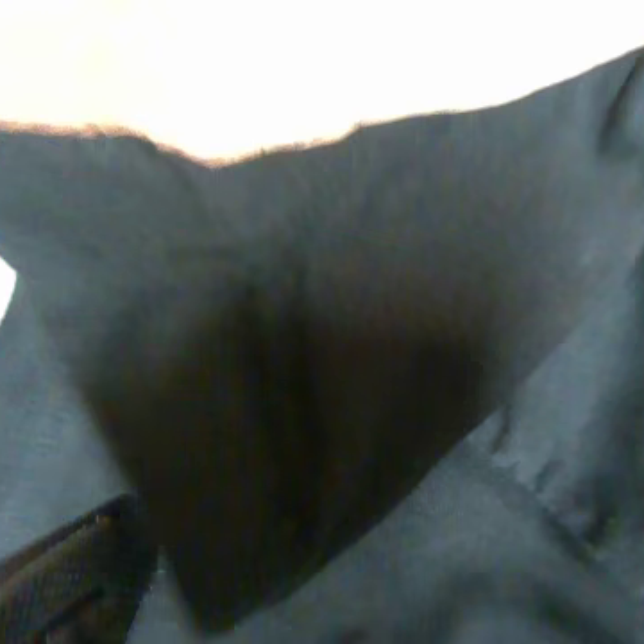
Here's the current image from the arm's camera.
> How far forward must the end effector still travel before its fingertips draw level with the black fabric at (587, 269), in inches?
I'd say 2.5 in.
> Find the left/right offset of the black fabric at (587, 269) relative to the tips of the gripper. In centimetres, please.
Looks like 4.5 cm to the right.
